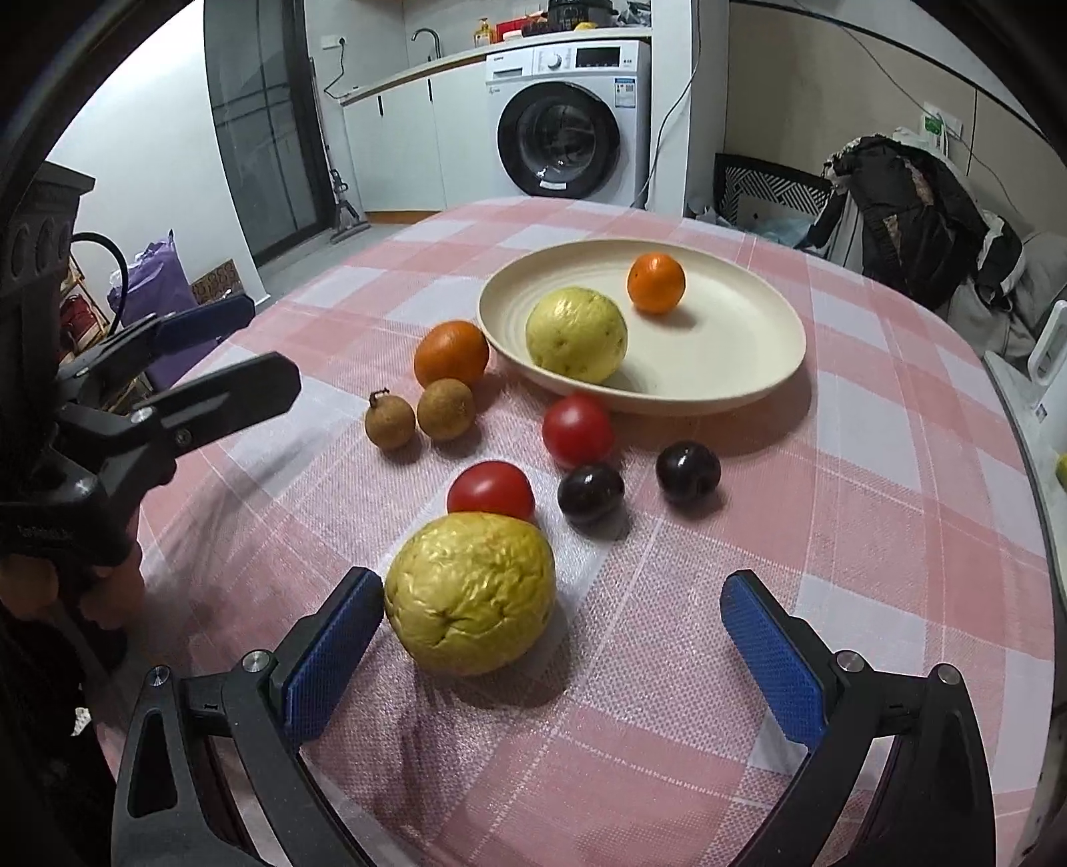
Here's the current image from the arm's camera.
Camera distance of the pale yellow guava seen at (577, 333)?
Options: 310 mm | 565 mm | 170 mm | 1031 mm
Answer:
170 mm
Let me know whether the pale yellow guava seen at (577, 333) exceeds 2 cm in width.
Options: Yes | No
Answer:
Yes
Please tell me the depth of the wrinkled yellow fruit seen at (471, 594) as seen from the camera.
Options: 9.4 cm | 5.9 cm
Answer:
9.4 cm
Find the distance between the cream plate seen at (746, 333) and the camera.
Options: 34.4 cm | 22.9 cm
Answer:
22.9 cm
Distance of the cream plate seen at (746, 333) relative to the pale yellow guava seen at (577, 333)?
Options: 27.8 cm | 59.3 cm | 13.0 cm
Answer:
13.0 cm
